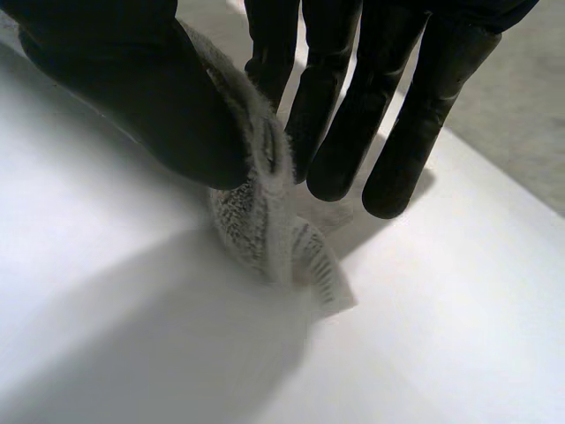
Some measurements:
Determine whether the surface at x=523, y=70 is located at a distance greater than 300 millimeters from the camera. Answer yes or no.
yes
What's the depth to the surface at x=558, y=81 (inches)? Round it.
20 inches
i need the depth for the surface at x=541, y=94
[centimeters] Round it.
54 centimeters
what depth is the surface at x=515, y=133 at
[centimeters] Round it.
57 centimeters
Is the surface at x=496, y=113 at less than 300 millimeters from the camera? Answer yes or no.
no
